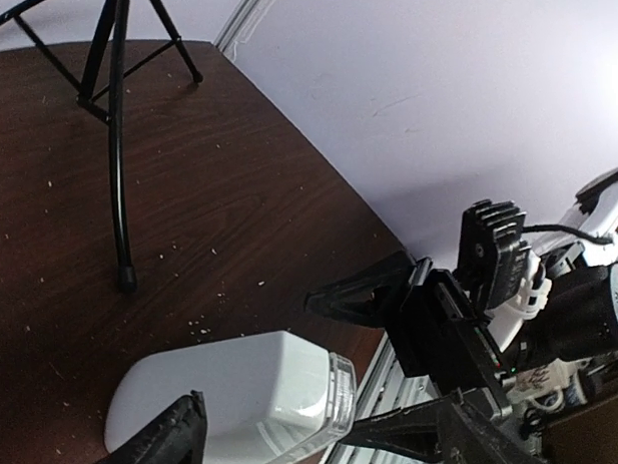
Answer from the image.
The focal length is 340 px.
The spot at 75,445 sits 7.1 in from the camera.
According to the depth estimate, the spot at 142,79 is 18.8 in from the camera.
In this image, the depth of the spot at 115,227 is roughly 10.6 in.
